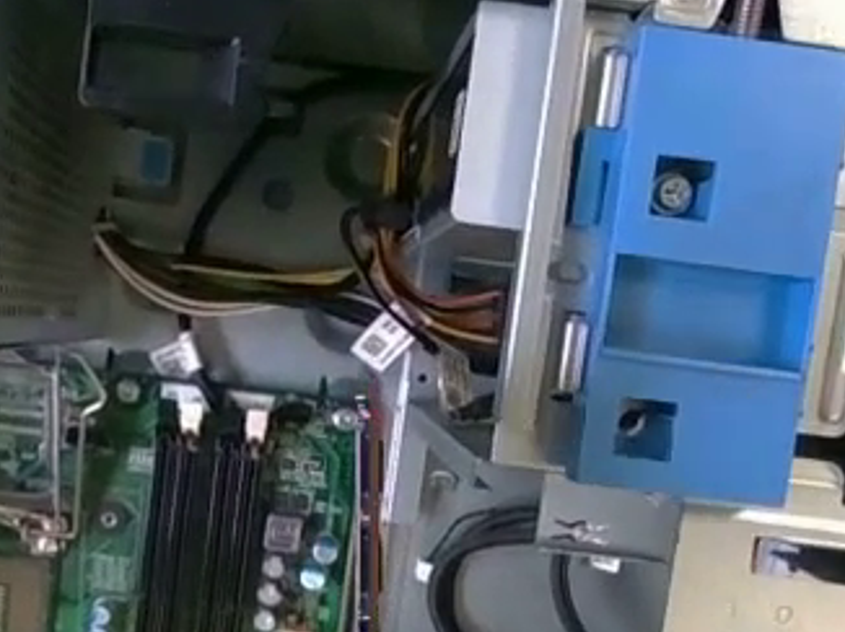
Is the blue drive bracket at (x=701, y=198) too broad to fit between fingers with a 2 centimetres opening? Yes
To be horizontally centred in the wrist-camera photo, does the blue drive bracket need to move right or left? left
